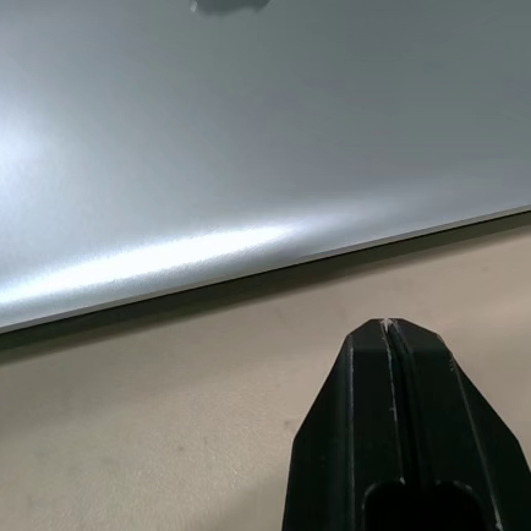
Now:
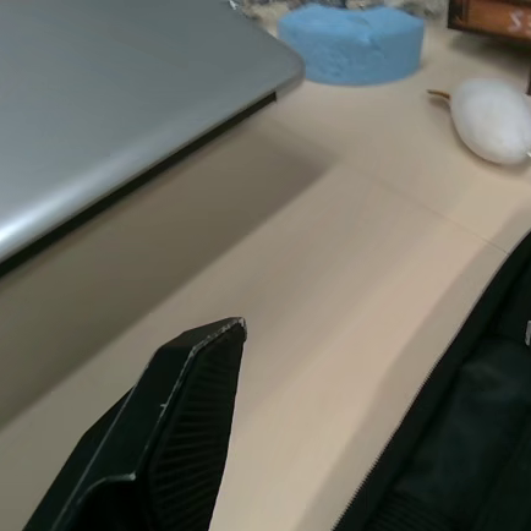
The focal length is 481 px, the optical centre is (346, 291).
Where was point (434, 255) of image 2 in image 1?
out of view
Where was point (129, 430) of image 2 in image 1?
on the gripper
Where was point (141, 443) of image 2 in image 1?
on the gripper
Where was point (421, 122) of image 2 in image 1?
out of view
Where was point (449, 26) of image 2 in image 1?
out of view
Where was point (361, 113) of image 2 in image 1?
out of view
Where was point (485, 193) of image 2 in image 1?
out of view
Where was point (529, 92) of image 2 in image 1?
out of view
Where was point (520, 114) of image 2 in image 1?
out of view
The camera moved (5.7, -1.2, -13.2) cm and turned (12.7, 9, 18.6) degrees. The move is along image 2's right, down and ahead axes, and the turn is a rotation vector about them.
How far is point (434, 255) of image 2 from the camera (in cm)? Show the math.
Same point in image 1: out of view, so can't triangulate
Estimated depth ≈ 31.6 cm
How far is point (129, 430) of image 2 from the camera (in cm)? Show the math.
Same point in image 1: it moves with the camera, so can't triangulate
Estimated depth ≈ 6.3 cm
